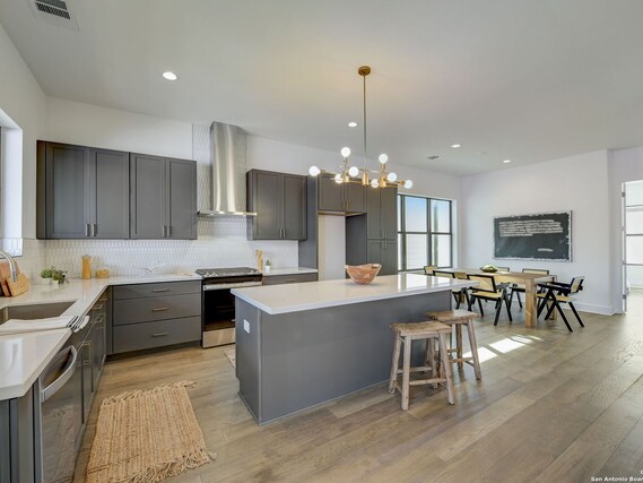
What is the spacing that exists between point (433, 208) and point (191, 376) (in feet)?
20.7

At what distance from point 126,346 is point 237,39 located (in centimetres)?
326

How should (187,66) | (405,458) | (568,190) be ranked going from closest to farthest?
1. (405,458)
2. (187,66)
3. (568,190)

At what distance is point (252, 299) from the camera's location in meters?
2.16

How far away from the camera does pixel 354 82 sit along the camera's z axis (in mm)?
3085

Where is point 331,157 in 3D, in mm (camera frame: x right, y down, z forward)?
(187, -1527, 5461)

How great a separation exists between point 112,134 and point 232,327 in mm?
2838

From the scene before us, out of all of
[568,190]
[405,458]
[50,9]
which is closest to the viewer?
[405,458]

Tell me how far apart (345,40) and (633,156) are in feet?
19.7

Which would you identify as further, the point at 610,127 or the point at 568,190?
the point at 568,190

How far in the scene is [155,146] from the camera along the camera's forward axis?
4.02 metres

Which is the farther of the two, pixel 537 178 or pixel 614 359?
pixel 537 178

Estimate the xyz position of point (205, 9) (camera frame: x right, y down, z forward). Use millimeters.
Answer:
(-836, -1668, 2172)

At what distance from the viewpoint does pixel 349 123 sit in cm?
417

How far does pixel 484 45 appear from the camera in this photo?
250 cm

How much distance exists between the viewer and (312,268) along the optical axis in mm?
4679

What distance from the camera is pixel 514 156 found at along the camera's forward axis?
5755 millimetres

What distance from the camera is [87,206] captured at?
3419 mm

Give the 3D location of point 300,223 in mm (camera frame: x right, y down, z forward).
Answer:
(-337, -289, 4741)

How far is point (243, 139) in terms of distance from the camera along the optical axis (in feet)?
15.0

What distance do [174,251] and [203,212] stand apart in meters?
0.68

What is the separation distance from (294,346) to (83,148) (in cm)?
328

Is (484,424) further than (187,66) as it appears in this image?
No
